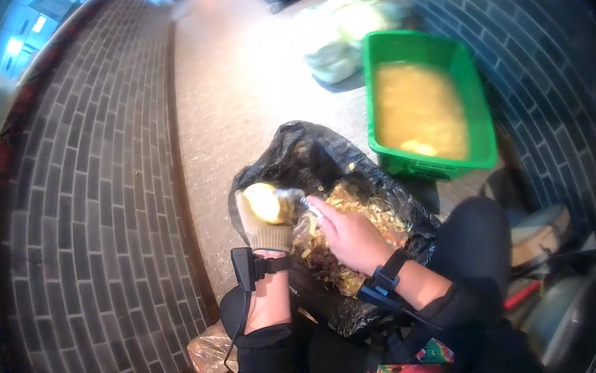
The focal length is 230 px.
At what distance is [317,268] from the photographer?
2.323ft

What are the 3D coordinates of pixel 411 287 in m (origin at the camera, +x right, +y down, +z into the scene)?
(0.147, 0.126, 0.254)

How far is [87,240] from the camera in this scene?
0.483 m

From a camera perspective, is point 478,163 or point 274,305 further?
point 478,163

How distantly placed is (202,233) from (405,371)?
0.987 metres

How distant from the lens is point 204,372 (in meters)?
0.430

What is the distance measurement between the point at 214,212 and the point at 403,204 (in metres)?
0.798

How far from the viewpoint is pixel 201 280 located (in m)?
0.913

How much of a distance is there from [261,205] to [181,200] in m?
0.784

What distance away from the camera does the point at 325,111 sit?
1019 mm

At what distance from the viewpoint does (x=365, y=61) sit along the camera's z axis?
0.661 m

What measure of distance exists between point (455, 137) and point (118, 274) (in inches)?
46.70

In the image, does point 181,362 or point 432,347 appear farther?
point 181,362

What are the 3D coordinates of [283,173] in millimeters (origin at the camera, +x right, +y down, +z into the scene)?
(-41, -37, 659)

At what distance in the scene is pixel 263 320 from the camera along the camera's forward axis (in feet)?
1.053

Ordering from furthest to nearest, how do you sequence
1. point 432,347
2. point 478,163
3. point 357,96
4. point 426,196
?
point 357,96 > point 426,196 > point 478,163 > point 432,347

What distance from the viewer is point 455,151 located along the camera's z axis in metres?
0.641

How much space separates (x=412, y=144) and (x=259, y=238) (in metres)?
0.601

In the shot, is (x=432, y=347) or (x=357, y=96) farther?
(x=357, y=96)

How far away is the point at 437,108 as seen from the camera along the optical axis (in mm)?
675

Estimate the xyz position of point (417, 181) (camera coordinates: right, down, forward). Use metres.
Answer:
(0.432, -0.026, 0.769)

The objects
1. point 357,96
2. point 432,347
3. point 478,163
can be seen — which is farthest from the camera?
point 357,96

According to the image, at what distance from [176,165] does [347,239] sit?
3.629 feet
